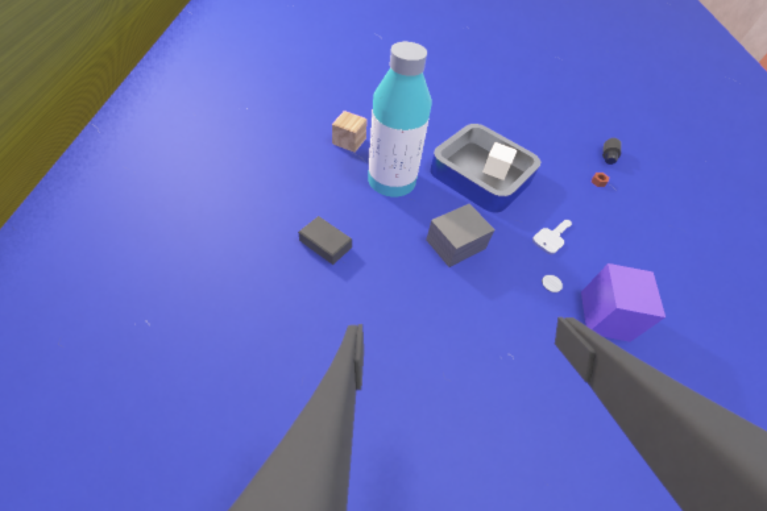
Are the gripper fingertips closer than 110 mm to the block @ (622, 303)?
[A] Yes [B] No
[B] No

depth of the tray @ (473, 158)
[A] 813 mm [B] 2468 mm [C] 1417 mm [D] 467 mm
[D] 467 mm

How far would the fingers have to move in a straight line to touch the key?
[A] 572 mm [B] 293 mm [C] 2170 mm [D] 1114 mm
[B] 293 mm

does the gripper's pointing line pass within 20 mm of the block @ (459, 235)
[A] Yes [B] No
[B] No

Looking at the image, is the bottle situated on the gripper's left or right?
[A] left [B] right
[A] left

Would the gripper still be short of the coin after advancing 130 mm in the direction it points?
[A] Yes [B] No
[A] Yes

Give the lateral move that would center the gripper on the coin.
[A] 132 mm right [B] 132 mm left
[A] 132 mm right

if the hand moves 100 mm straight ahead, does it still fall short of the block @ (326, 240)
[A] No [B] Yes
[B] Yes

